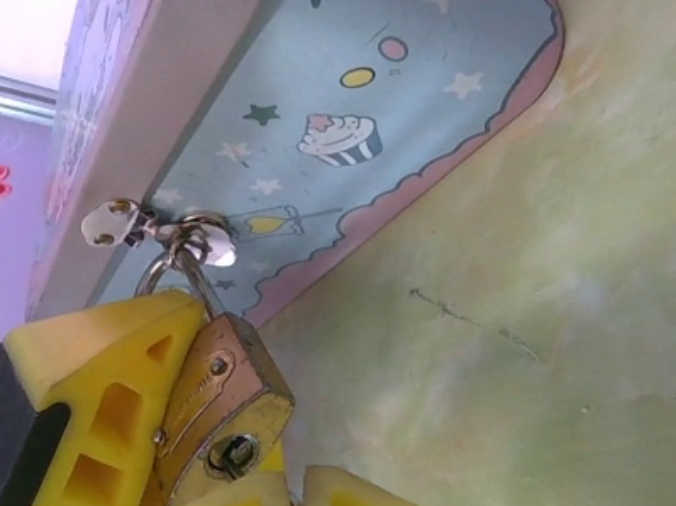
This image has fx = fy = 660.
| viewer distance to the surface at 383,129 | 13.4 centimetres |
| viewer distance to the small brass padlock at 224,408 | 11.2 centimetres |
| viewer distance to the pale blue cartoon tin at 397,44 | 11.5 centimetres |
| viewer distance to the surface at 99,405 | 11.4 centimetres |
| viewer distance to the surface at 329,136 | 13.5 centimetres |
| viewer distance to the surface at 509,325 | 12.7 centimetres |
